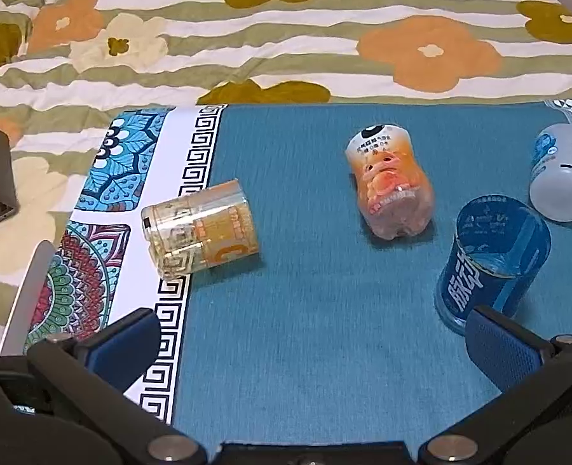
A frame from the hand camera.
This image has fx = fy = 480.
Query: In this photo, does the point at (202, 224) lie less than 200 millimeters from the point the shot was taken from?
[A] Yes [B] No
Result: B
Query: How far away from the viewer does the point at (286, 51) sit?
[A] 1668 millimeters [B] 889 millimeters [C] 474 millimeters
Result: B
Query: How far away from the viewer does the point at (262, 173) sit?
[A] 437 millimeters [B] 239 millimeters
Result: A
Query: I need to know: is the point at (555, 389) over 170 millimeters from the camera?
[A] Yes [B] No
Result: B
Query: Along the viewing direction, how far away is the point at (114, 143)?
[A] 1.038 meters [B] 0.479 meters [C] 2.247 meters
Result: B
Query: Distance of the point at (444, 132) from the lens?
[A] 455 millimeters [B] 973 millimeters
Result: A
